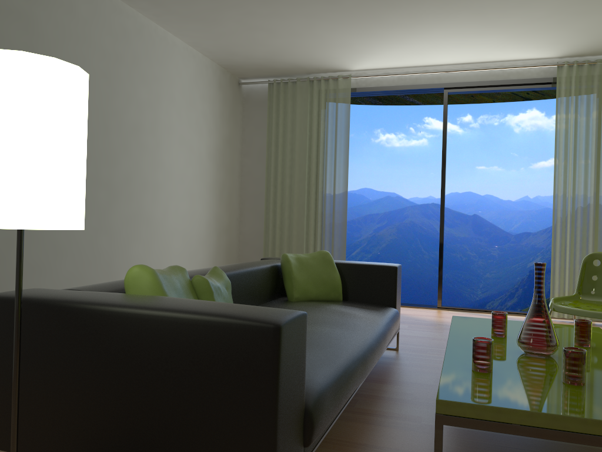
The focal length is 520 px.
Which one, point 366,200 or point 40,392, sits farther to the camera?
point 366,200

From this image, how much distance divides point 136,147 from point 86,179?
68 centimetres

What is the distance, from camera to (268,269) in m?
3.35

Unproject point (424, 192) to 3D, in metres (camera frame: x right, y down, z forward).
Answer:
(2.79, -0.75, 11.77)

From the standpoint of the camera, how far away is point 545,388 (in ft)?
5.83

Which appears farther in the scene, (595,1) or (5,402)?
(595,1)

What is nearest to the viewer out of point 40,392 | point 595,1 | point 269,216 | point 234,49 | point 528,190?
point 40,392

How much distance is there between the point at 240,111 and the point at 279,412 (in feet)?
17.8

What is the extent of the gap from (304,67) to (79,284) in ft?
11.2

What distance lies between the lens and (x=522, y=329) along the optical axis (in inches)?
89.3

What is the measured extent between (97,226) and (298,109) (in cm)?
293

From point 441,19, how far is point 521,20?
661mm

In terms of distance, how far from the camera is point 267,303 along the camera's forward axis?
326 cm

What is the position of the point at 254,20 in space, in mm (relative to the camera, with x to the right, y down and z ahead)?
(-404, -1777, 4509)

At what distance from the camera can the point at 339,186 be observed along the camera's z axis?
19.5ft

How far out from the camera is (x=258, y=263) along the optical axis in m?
3.35

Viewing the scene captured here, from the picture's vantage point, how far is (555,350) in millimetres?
2205

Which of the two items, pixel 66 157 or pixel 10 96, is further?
pixel 66 157

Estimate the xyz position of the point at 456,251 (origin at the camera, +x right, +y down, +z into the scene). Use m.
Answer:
(3.46, 0.57, 11.61)

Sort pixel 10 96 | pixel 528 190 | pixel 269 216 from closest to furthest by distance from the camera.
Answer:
pixel 10 96 → pixel 269 216 → pixel 528 190

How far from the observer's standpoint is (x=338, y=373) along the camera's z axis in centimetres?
193

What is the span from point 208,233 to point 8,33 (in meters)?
2.91

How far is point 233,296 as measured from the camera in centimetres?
285
